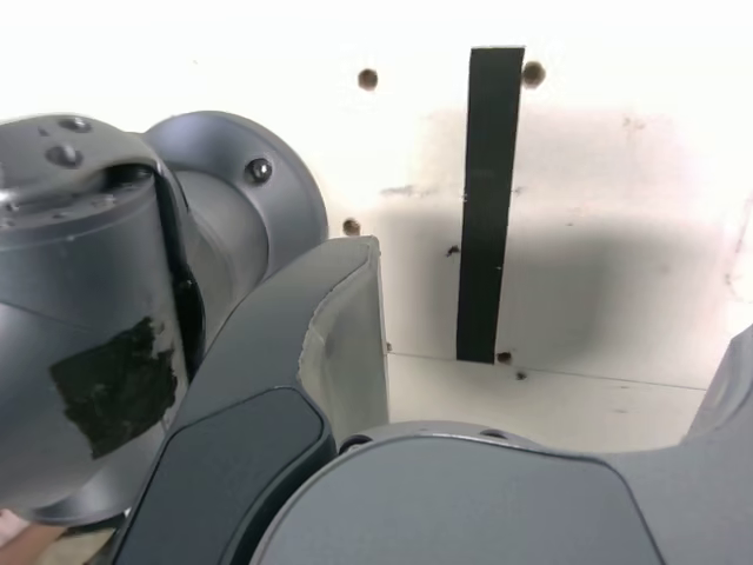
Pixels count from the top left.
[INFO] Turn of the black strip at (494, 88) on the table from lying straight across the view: 88°
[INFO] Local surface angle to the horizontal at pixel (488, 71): 0°
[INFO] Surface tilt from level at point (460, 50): 0°
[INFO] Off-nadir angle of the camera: 32°
